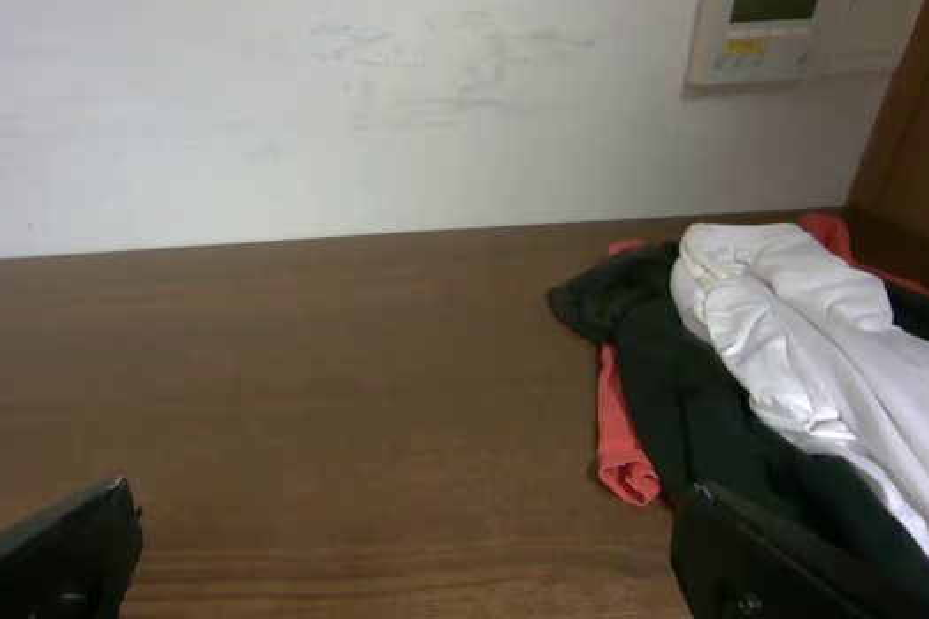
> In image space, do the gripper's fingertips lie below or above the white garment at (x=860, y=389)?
below
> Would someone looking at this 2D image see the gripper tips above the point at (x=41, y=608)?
yes
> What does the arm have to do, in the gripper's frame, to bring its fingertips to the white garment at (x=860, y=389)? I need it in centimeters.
25 to the right, 11 down, 19 forward
